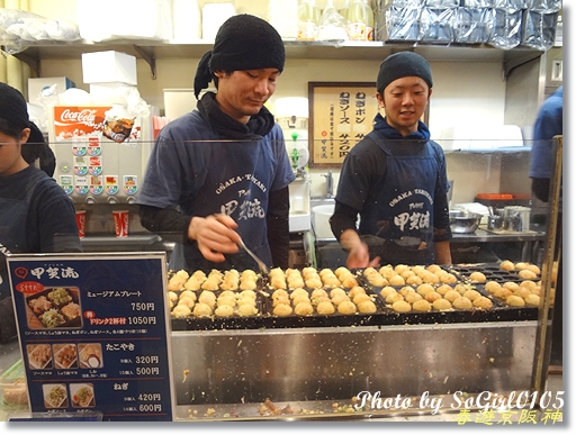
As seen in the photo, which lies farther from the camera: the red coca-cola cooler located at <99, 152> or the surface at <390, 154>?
the surface at <390, 154>
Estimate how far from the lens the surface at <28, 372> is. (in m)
2.12 meters
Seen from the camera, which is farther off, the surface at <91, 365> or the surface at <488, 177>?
the surface at <488, 177>
